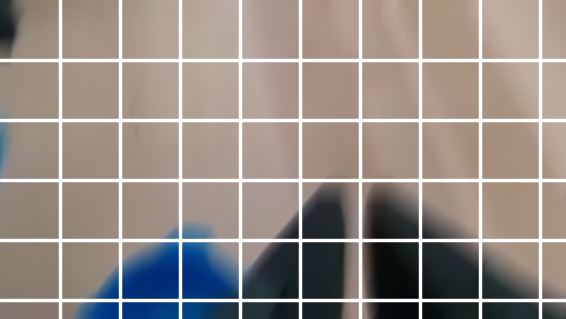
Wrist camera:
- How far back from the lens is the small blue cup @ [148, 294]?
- Roughly 24.3 cm from the viewpoint.
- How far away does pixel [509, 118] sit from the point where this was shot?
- Looks like 31.8 cm.
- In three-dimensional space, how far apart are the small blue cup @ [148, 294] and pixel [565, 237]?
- Roughly 20.2 cm in a straight line.
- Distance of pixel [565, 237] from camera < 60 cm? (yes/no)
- Yes
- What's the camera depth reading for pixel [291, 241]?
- Approximately 8.2 cm.
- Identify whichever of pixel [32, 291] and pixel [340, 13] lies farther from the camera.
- Pixel [340, 13] lies farther out.
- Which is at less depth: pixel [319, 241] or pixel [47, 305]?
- Pixel [319, 241] is closer.
